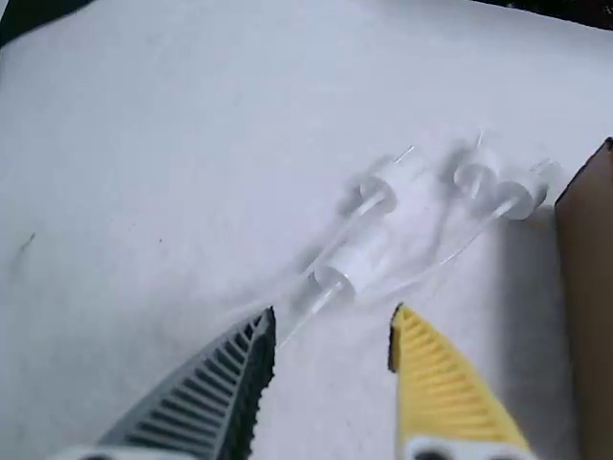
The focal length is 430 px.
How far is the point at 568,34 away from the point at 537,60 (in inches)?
2.44

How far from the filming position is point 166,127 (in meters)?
0.26

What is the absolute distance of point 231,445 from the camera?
0.271ft

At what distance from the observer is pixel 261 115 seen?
0.907ft

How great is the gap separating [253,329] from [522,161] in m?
0.23

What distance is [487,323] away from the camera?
0.680 ft

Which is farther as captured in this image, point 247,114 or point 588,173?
point 247,114

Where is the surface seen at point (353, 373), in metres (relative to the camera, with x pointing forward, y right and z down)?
(0.188, 0.020, 0.062)

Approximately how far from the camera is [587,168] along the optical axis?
0.744 ft

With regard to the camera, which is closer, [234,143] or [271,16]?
[234,143]

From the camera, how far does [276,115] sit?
27.8cm

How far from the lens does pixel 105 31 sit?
30.8cm

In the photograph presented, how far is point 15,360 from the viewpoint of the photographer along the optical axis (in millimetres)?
177

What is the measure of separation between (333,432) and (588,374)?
0.11 metres

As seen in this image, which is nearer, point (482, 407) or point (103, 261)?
point (482, 407)

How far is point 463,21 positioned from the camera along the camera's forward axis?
373mm

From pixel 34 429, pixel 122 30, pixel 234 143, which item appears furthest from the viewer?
pixel 122 30

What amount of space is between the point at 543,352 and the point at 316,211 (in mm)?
129

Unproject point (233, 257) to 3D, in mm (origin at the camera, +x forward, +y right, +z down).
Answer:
(214, -37, 13)

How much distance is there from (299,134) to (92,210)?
12.6cm

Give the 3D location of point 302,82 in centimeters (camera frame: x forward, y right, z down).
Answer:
(30.0, -0.4, -10.3)

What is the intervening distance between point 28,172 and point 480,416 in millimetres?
244

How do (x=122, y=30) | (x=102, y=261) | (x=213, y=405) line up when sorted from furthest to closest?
(x=122, y=30) > (x=102, y=261) > (x=213, y=405)
